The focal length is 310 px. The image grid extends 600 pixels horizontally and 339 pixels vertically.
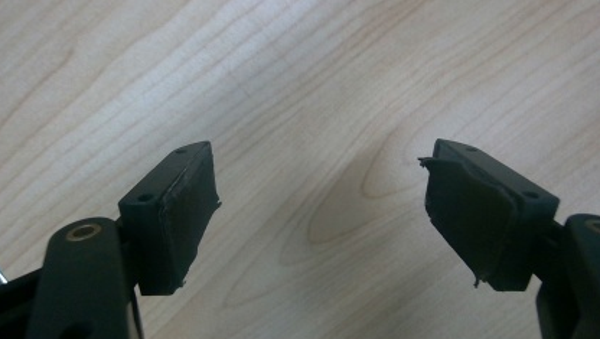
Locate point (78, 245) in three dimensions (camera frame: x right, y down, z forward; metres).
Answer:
(-0.046, 0.016, 0.065)

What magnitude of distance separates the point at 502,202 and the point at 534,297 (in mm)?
89

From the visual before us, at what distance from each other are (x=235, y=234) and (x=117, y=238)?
71 mm

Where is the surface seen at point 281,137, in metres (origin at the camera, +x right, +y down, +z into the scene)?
(-0.008, -0.014, 0.135)

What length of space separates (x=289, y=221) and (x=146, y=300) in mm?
74

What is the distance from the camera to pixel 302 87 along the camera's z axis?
0.135 metres

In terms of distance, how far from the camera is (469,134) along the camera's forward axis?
130 millimetres

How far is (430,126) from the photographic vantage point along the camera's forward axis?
0.131 m

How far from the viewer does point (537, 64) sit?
5.06 inches

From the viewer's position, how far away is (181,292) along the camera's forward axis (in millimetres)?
138

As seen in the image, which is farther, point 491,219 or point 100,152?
point 100,152

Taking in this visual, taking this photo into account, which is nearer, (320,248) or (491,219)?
(491,219)

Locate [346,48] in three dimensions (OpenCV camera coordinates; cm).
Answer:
(2.0, -5.2, 13.3)

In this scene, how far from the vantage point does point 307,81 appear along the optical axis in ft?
0.441

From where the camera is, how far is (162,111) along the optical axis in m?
0.138

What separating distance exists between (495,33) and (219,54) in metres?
0.117

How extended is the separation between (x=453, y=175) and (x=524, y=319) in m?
0.088

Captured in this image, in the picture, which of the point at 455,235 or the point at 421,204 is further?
the point at 421,204

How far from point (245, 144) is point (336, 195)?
0.147ft

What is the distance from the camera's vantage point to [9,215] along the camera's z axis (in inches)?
5.62

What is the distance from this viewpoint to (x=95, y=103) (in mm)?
140
